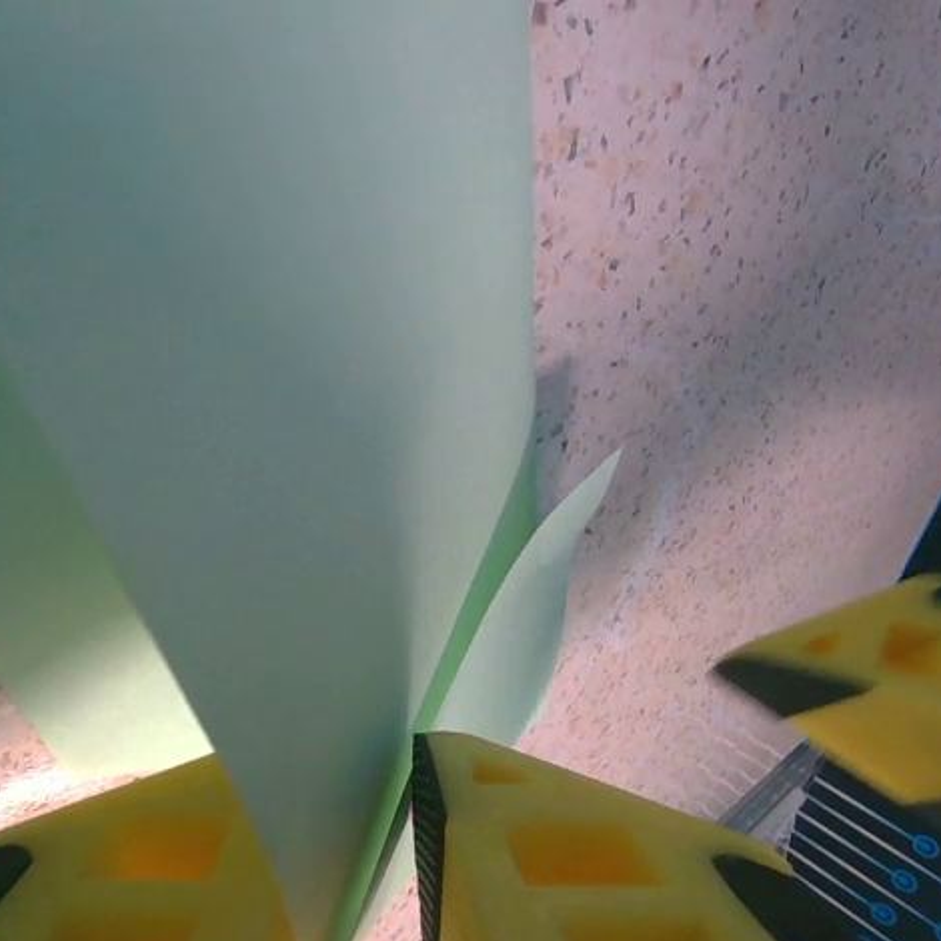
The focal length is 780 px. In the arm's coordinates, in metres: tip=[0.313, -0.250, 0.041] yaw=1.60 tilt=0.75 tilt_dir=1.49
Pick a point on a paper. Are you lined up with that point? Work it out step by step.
Paper: at (241, 401)
Going straight down, the gripper lands at: (230, 639)
Offset right in the picture ≈ 0.005 m
Offset up in the picture ≈ 0.036 m
Picture right, in the arm's axes = (cos(yaw), sin(yaw)) = (cos(1.60), sin(1.60)) = (-0.029, 1.000)
Picture up, in the arm's axes = (-sin(yaw), cos(yaw)) = (-1.000, -0.029)
Move = offset right * picture right + offset up * picture up = 0.005 * (-0.029, 1.000) + 0.036 * (-1.000, -0.029) = (-0.036, 0.004) m
Target = tip + move = (0.313, -0.250) + (-0.036, 0.004) = (0.277, -0.246) m
Length of the move = sqrt((-0.036)^2 + 0.004^2) = 0.036 m
Lined up (within 0.02 m)? 0.036 >= 0.02, so no
